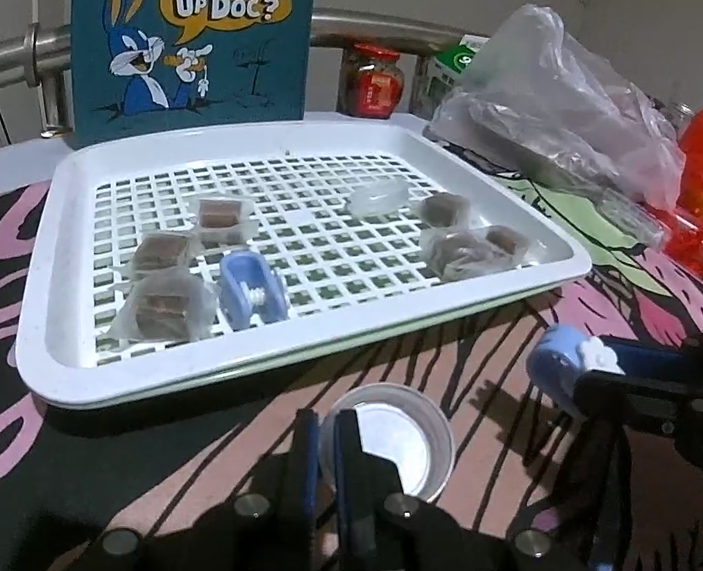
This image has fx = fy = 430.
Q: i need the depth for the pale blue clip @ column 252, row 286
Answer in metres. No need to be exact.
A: 0.19
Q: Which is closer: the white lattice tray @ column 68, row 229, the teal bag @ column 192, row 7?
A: white lattice tray
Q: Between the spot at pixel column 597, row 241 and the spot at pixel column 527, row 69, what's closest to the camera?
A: spot at pixel column 597, row 241
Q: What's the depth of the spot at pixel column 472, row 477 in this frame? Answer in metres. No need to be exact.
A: 0.16
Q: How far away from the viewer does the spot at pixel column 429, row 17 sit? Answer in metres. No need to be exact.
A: 1.66
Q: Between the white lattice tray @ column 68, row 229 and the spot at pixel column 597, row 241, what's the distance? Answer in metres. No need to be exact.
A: 0.42
